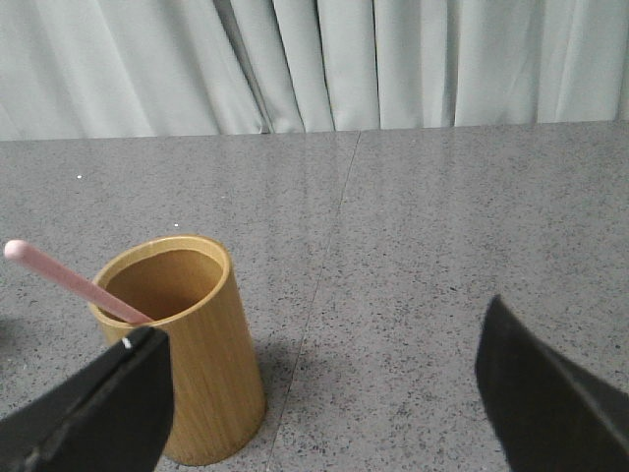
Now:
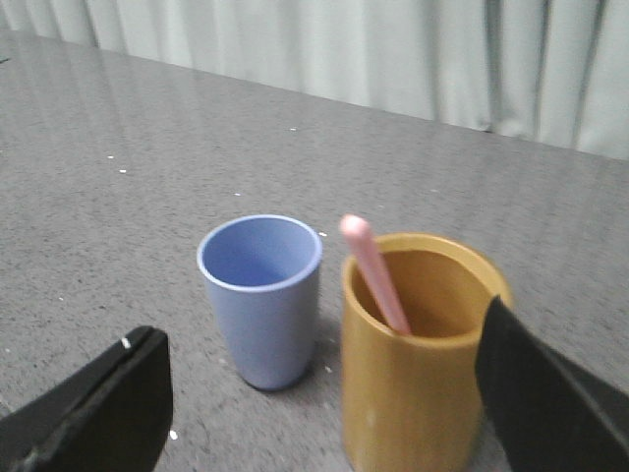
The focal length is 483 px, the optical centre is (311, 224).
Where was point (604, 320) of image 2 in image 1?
[364, 260]
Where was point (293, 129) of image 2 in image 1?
[79, 176]
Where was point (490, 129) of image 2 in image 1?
[265, 130]
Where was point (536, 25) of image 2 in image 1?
[267, 34]
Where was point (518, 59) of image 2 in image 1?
[264, 66]
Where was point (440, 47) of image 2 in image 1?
[199, 69]
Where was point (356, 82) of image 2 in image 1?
[135, 116]
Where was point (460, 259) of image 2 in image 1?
[196, 247]
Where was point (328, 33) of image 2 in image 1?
[91, 76]
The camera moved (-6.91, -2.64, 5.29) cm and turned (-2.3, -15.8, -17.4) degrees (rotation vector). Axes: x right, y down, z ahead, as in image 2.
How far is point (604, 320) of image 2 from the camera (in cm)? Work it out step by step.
In image 1: (364, 260)
Lens distortion: small
With the camera's turn undone = (364, 260) rotated by (2.3, 15.8, 17.4) degrees = (493, 279)
Disparity in x = 493 - 604 = -111 px
Pixels from centre = 493 - 311 = 182 px
Depth = (focal length * move right - pixels from centre * move ahead) / disparity = (483 * (-6.91) - 182 * 5.29) / (-111) = (-3337.53 - 962.78) / (-111) = -4300.31 / (-111) = 38.7 cm
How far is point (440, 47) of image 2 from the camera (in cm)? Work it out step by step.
In image 1: (199, 69)
Lens distortion: small
With the camera's turn undone = (199, 69) rotated by (2.3, 15.8, 17.4) degrees = (386, 43)
Disparity in x = 386 - 440 = -54 px
Pixels from centre = 386 - 311 = 75 px
Depth = (focal length * move right - pixels from centre * move ahead) / disparity = (483 * (-6.91) - 75 * 5.29) / (-54) = (-3337.53 - 396.75) / (-54) = -3734.28 / (-54) = 69.2 cm
